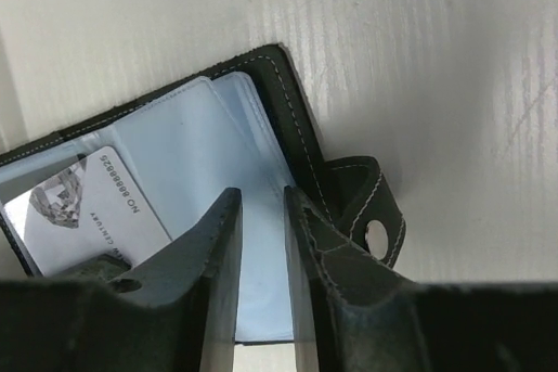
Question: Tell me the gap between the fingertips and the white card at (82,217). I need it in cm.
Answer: The fingertips are 7.8 cm from the white card at (82,217).

